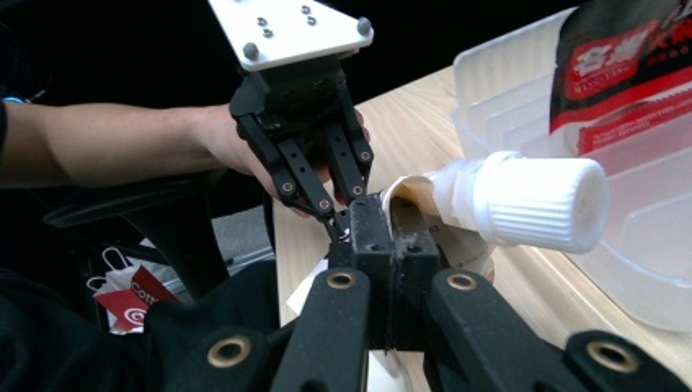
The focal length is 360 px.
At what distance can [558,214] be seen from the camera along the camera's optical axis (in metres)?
0.075

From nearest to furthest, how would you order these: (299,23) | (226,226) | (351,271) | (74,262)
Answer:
(351,271) → (299,23) → (74,262) → (226,226)

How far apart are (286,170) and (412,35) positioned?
958 millimetres

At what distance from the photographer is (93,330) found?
28.2 centimetres

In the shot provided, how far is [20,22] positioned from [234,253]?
91.6cm

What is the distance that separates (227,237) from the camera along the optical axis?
1.474 metres

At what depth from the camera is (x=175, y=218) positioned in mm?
416

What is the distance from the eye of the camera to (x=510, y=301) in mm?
214

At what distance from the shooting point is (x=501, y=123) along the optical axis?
0.876ft

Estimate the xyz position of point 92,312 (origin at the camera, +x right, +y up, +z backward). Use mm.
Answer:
(-797, -368, -1108)

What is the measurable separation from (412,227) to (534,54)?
30.1 cm

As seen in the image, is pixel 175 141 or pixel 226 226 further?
pixel 226 226

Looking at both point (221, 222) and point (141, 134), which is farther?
point (221, 222)

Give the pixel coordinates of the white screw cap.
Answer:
(539, 200)

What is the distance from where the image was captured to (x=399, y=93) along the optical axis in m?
0.517

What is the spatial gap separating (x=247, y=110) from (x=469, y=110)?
17.9cm

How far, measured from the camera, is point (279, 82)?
0.180m

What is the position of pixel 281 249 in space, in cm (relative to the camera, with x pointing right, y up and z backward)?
(-5.9, -4.9, -32.6)
